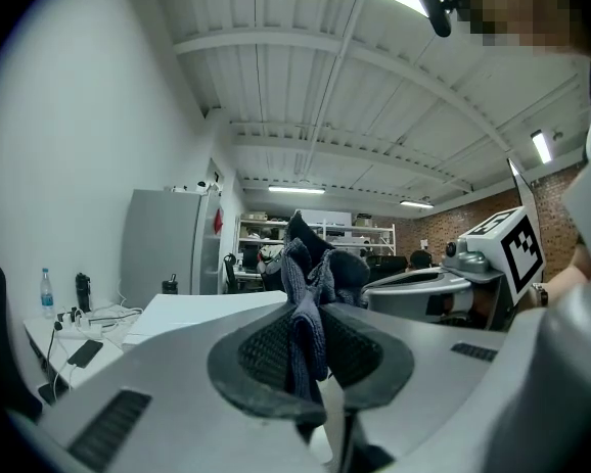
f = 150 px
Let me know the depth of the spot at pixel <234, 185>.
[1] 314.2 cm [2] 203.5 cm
1
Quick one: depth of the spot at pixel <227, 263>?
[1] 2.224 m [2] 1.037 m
1
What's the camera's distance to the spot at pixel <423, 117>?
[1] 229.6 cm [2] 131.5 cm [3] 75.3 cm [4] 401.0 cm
2
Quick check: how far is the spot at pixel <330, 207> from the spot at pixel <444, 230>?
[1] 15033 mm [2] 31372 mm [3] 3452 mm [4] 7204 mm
3
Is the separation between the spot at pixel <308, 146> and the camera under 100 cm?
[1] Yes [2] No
2
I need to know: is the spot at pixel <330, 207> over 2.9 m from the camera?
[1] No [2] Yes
2
